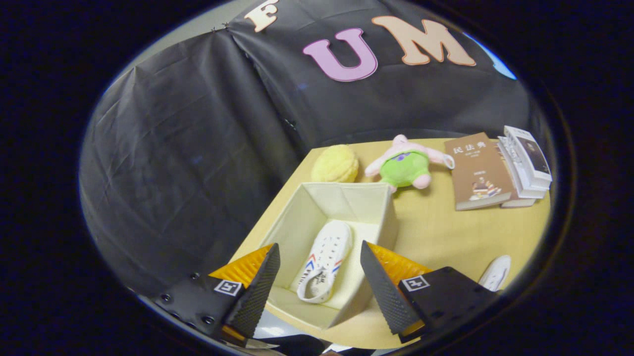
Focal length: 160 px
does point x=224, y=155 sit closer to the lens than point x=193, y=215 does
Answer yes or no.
no
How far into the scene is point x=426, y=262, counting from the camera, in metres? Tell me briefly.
The image puts point x=426, y=262 at a depth of 0.250 m.
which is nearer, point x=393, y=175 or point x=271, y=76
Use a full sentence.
Weighing point x=393, y=175 against point x=271, y=76 for camera distance, the nearer is point x=393, y=175.
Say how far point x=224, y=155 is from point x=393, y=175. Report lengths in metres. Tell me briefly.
From point x=224, y=155 to point x=393, y=175 it is 0.695 m.
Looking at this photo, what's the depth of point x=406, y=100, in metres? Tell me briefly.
Measured from the camera, point x=406, y=100 is 0.544 m away.
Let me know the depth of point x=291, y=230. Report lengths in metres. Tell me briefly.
The range from the camera to point x=291, y=230 is 0.336 m.
